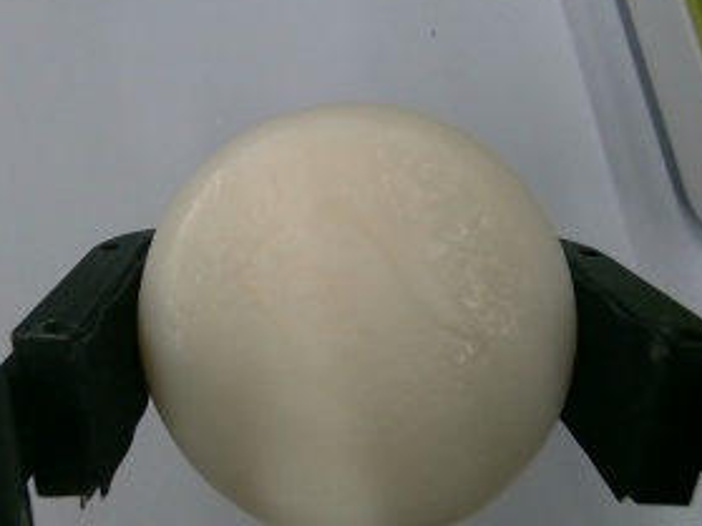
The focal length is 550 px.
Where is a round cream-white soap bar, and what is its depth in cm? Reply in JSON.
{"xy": [358, 305], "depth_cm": 7.1}
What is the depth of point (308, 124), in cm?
7.8
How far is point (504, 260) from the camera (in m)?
0.073
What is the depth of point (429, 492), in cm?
7.0
